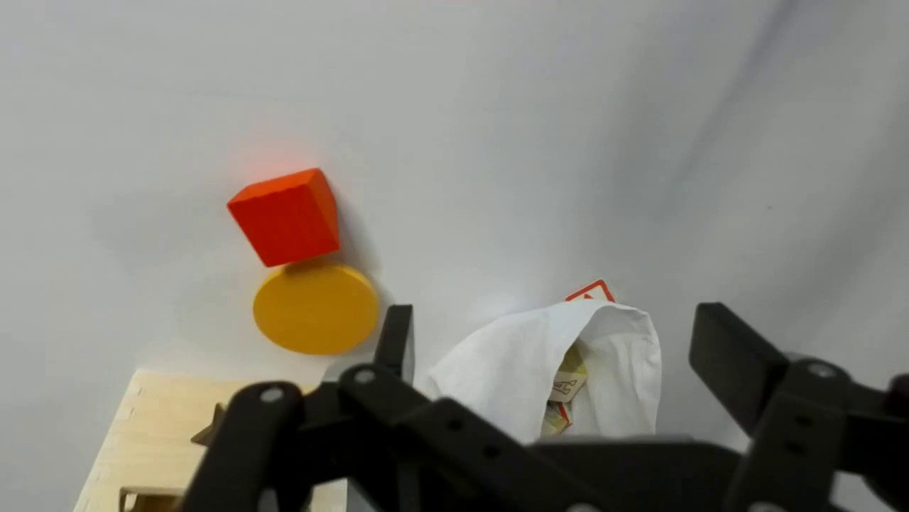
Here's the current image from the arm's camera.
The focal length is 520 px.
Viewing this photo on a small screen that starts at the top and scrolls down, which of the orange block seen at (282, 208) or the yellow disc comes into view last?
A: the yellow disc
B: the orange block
A: the yellow disc
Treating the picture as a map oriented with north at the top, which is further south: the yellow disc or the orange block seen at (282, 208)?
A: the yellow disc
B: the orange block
A: the yellow disc
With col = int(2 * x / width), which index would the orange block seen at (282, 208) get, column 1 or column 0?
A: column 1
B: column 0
B: column 0
